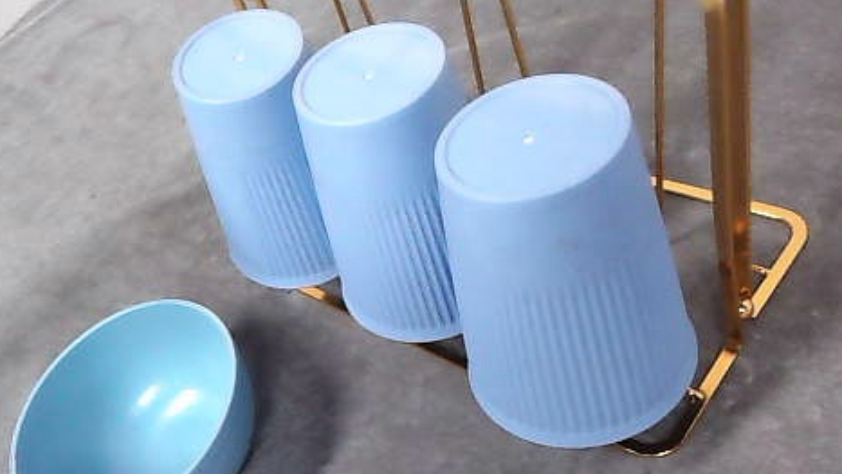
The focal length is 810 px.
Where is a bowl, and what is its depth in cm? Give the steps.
Pixel: (130, 420)
Edges: (18, 419), (255, 419)
Apparent size = 255 - 18 = 237 px
Real size ~ 11.7 cm
Depth = focal length * real size / apparent size = 810 * 11.7 / 237 = 40.0 cm
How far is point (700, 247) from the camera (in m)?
0.360
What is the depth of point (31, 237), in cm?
59.4
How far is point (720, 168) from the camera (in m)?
0.255
